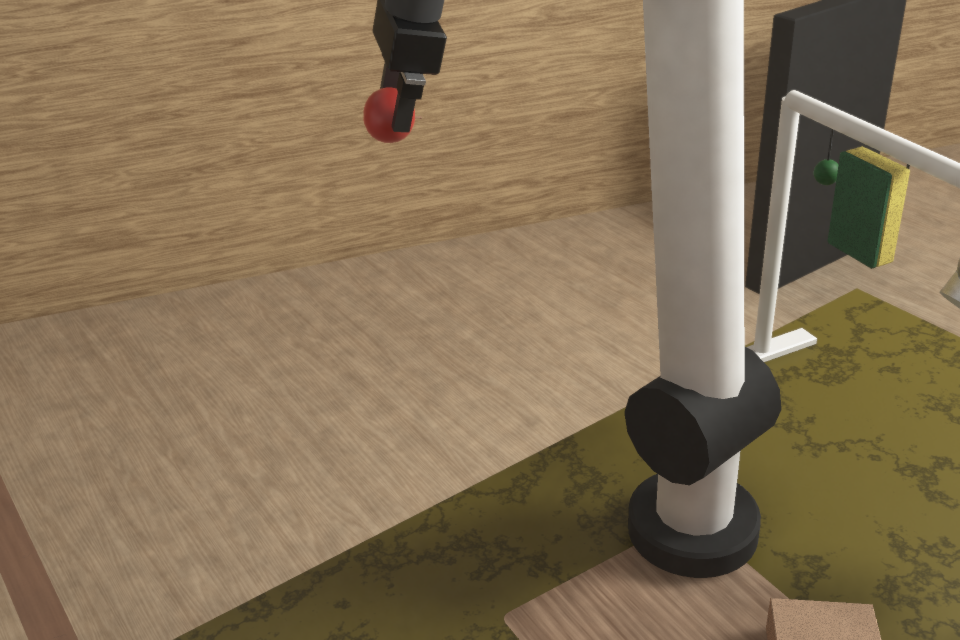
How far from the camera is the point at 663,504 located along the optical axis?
1.052 meters

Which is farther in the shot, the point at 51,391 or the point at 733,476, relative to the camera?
the point at 51,391

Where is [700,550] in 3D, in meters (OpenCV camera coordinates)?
(0.221, 0.231, 1.027)

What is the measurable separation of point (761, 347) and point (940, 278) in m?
1.854

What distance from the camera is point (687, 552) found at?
1.026 metres

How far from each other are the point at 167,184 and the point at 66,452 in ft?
2.757

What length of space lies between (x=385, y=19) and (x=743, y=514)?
65.8 cm

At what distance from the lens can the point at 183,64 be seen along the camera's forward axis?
108.51 inches

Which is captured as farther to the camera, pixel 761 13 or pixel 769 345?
pixel 761 13

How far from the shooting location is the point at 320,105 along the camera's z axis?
2926 millimetres

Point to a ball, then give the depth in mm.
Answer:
(826, 172), 1137 mm

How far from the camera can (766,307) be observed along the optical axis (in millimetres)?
1310

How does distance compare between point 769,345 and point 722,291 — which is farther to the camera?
point 769,345

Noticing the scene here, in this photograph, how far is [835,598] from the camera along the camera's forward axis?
101.2 centimetres

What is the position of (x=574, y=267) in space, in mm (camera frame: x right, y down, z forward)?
(284, -158, 3086)

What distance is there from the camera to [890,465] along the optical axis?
1171mm

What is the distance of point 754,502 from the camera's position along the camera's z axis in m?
1.082

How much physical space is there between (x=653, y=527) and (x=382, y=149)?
2.171m
